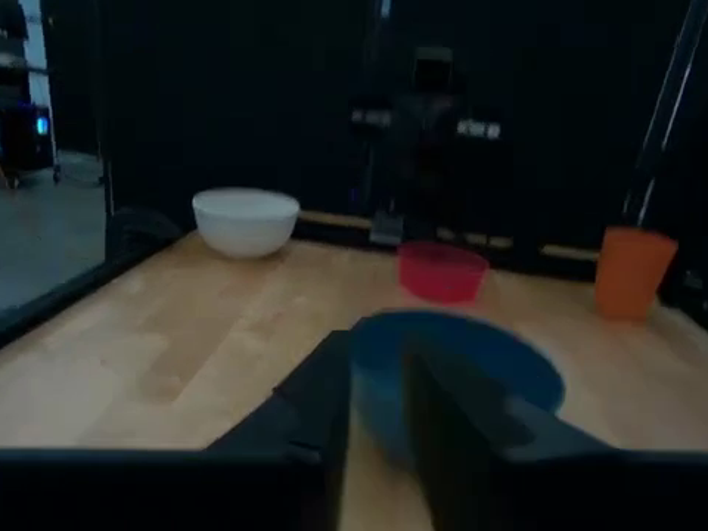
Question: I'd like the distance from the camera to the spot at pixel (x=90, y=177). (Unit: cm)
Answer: 381.5 cm from the camera.

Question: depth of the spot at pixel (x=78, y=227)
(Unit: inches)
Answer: It's 113.1 in away.

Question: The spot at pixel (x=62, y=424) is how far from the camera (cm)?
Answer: Estimated at 31.9 cm.

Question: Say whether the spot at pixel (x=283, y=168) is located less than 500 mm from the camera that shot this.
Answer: no

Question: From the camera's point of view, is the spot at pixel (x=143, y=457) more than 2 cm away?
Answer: yes

